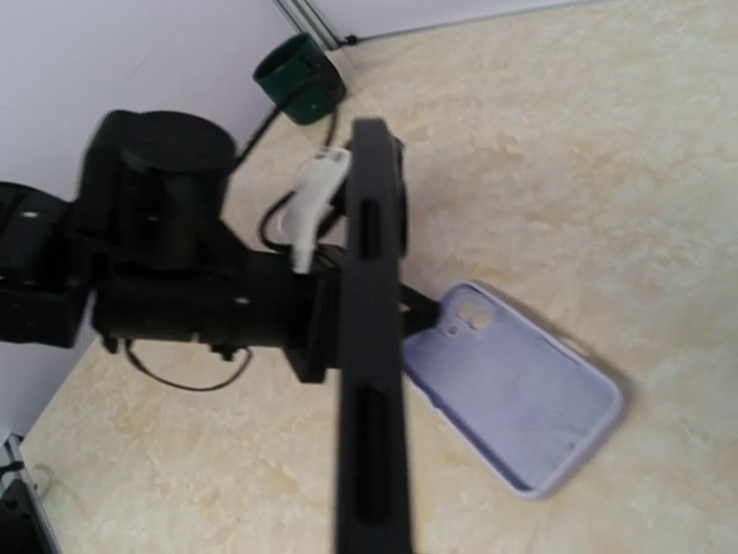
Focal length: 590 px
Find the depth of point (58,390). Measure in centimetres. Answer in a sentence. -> In camera coordinates, point (58,390) has a depth of 68.8 cm.
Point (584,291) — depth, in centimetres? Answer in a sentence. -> Relative to the camera, point (584,291) sits at a depth of 34.0 cm.
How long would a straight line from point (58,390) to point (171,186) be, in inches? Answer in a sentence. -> The actual distance between point (58,390) and point (171,186) is close to 22.3 in.
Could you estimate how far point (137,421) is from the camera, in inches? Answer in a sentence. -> In camera coordinates, point (137,421) has a depth of 21.0 in.
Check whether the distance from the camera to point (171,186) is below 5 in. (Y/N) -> N
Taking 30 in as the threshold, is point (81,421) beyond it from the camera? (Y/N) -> N
